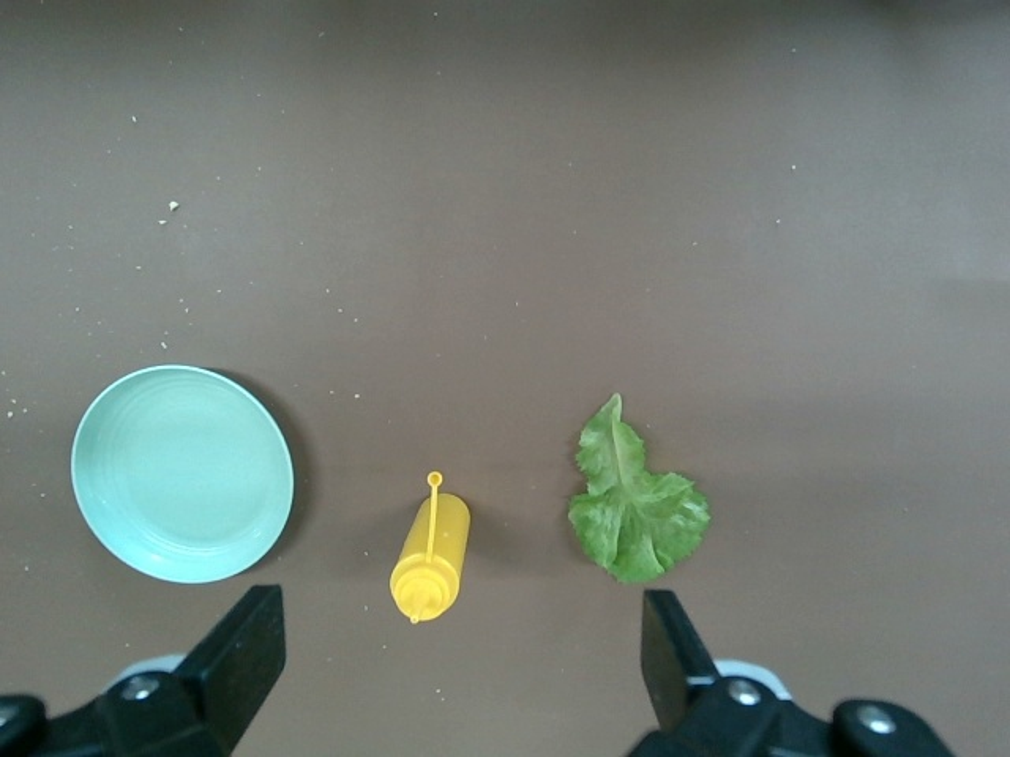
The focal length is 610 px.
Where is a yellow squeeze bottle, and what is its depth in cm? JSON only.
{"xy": [430, 568], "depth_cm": 41.1}
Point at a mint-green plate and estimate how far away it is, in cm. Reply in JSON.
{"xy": [180, 461], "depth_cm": 55.1}
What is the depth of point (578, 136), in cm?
51.3
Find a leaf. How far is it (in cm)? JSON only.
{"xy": [639, 521], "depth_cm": 54.8}
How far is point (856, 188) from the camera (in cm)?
51.4
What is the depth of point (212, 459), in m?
0.550
